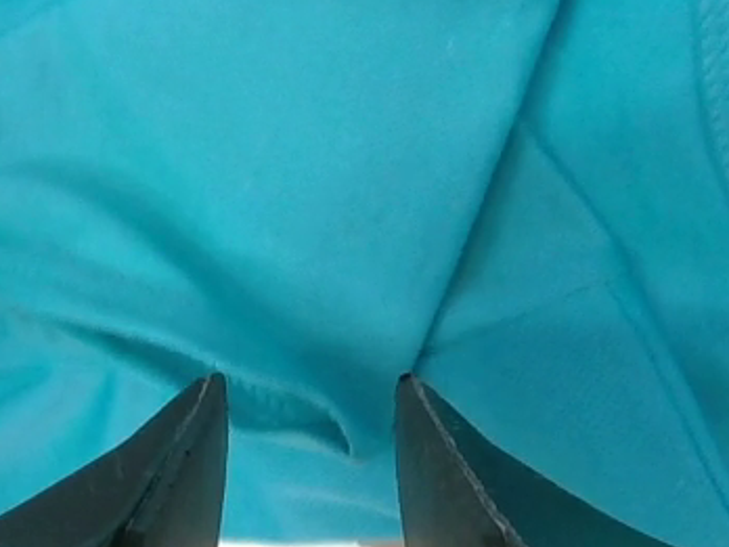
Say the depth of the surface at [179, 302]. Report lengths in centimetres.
19.9

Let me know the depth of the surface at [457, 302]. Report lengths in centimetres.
19.1

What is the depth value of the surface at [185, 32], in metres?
0.195

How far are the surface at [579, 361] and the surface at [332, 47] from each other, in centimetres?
8.8

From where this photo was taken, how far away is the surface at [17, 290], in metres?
0.211

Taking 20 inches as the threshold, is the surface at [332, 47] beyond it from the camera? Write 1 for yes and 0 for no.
0

